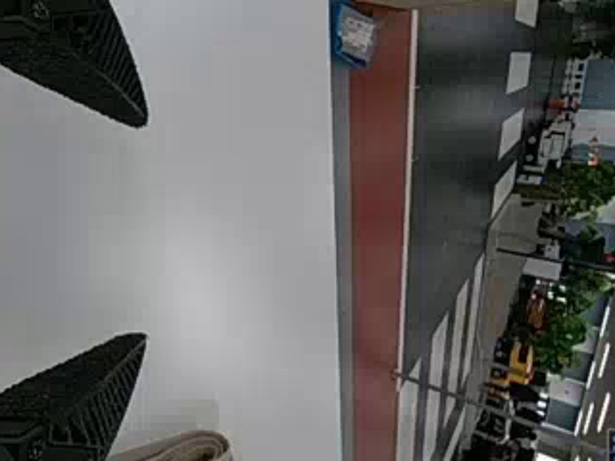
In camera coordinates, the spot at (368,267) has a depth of 2.7 meters.
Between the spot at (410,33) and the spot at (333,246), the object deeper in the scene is the spot at (410,33).
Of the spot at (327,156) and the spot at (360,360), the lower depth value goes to the spot at (327,156).
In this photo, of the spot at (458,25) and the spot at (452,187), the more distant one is the spot at (452,187).
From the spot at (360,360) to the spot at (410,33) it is 2.2 meters.
